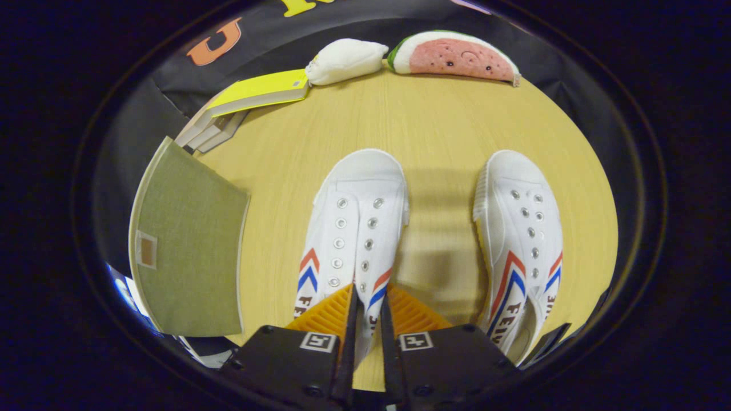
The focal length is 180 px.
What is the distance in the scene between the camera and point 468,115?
0.22 metres

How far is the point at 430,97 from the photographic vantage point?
24.9 centimetres

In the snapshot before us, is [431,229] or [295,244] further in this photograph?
[295,244]

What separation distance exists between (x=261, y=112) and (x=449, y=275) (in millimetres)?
558

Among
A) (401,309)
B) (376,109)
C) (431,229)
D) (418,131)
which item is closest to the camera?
(401,309)

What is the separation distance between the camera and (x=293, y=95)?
0.30 m

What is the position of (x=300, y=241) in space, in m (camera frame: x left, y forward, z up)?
(0.080, 0.194, -0.040)

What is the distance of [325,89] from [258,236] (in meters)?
0.38

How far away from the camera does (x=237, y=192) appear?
0.710 feet

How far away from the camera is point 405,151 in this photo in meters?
0.21

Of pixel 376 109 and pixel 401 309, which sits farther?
pixel 376 109

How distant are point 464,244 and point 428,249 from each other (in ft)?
0.11

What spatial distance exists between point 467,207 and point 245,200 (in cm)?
29.4

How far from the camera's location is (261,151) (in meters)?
0.29

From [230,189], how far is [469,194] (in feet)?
0.99

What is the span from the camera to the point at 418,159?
20.1 cm

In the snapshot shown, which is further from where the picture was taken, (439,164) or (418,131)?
(418,131)

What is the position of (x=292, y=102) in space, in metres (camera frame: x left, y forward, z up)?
(0.184, 0.330, 0.290)

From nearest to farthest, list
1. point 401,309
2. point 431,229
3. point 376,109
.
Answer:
point 401,309
point 431,229
point 376,109

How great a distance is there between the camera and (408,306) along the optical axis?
102 millimetres

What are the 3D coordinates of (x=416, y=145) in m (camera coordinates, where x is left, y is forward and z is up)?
(-0.057, 0.210, 0.092)

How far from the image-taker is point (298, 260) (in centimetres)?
18.4

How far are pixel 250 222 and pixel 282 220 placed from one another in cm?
6.6
